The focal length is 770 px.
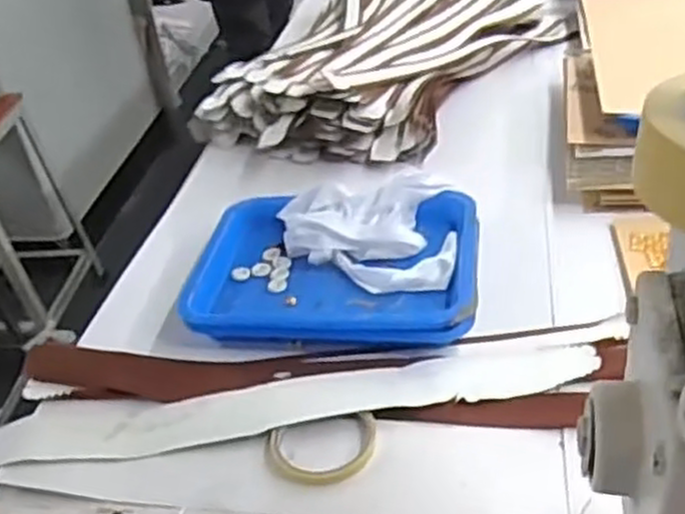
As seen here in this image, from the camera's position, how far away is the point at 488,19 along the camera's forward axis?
3.993 feet

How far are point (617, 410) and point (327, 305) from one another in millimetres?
478

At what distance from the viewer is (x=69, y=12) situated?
1.927m

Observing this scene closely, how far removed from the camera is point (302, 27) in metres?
1.362

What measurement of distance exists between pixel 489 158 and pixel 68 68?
1.342m

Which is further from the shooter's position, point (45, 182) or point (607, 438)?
point (45, 182)

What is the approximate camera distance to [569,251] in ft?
2.678

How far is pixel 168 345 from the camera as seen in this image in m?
0.756

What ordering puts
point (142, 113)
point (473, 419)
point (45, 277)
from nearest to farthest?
1. point (473, 419)
2. point (45, 277)
3. point (142, 113)

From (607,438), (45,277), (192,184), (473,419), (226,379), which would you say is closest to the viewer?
(607,438)

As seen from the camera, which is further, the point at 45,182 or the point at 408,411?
the point at 45,182

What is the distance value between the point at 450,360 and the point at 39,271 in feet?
4.487

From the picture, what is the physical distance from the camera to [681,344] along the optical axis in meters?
0.262

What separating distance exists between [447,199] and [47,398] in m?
0.434

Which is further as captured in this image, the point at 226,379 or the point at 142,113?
the point at 142,113

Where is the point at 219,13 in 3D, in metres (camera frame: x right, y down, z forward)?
(-0.332, -0.658, 2.115)

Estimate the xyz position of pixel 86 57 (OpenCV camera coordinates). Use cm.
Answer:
(-65.5, -51.0, 200.4)

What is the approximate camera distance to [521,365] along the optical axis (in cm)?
66.7

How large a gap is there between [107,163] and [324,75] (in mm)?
1274

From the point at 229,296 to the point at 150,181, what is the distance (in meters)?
1.649

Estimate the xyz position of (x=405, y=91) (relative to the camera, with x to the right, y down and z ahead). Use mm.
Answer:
(82, -215, 1013)

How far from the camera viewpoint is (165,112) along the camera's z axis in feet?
7.956

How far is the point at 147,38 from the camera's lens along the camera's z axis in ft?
7.650
